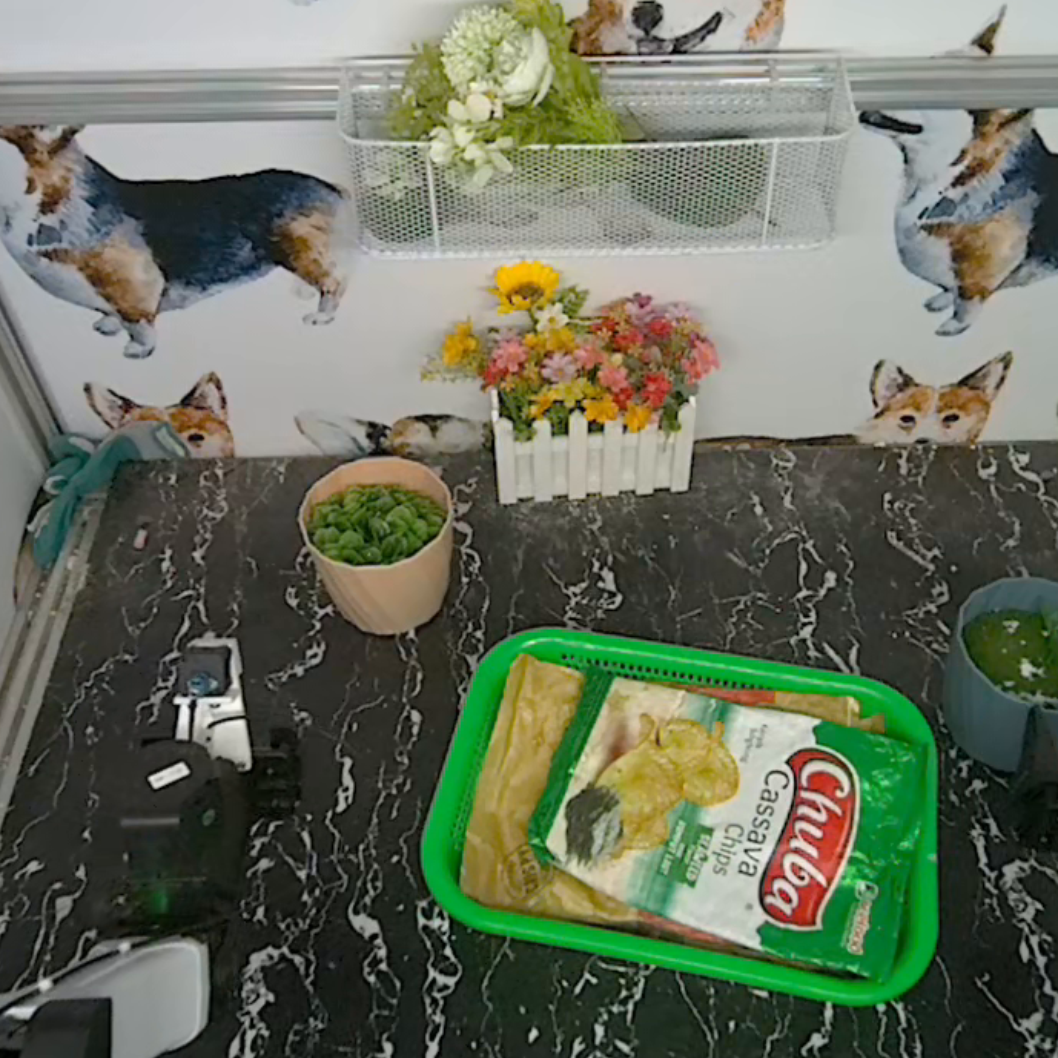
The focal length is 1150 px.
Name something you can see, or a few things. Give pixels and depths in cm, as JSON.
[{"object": "teal grey cloth", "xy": [103, 509], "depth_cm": 121.2}, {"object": "pink pot with green plant", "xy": [378, 532], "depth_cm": 101.9}, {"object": "white flower fern bouquet", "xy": [501, 82], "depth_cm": 79.9}]
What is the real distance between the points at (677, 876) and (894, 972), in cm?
16.2
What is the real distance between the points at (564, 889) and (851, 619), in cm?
41.4
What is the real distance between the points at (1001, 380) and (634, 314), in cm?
42.2
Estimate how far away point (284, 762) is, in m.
0.811
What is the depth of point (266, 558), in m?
1.160
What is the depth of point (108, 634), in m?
1.102
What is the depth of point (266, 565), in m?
1.151
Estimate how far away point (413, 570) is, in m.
0.996
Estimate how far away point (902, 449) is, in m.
1.254
